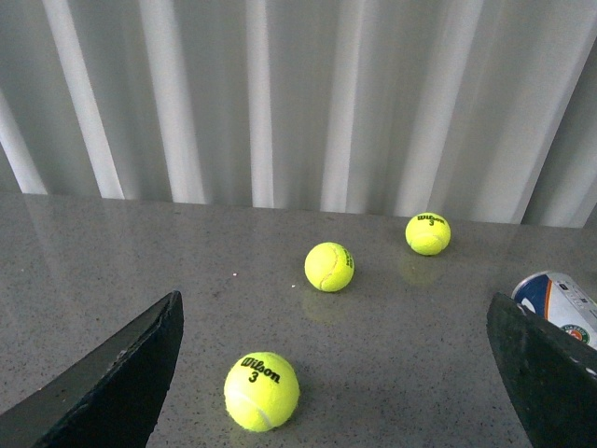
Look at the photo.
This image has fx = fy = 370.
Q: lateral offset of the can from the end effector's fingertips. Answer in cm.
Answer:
Right by 26.1 centimeters.
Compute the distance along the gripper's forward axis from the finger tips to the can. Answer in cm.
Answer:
23.2 centimeters.
